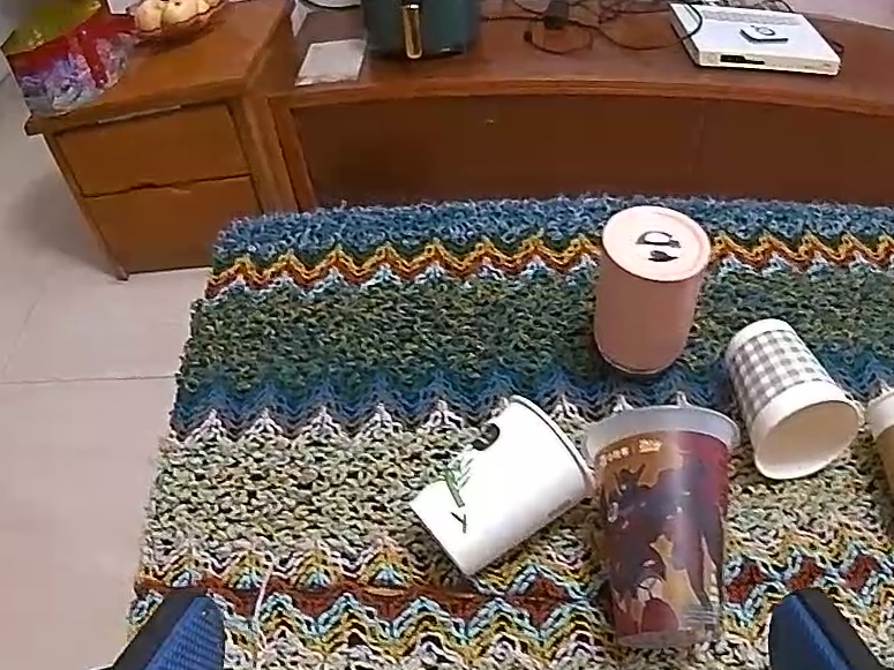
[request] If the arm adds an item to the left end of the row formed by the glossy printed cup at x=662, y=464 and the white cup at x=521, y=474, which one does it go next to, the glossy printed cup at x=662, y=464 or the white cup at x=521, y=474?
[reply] the white cup
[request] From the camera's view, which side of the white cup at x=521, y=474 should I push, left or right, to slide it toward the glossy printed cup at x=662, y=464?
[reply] left
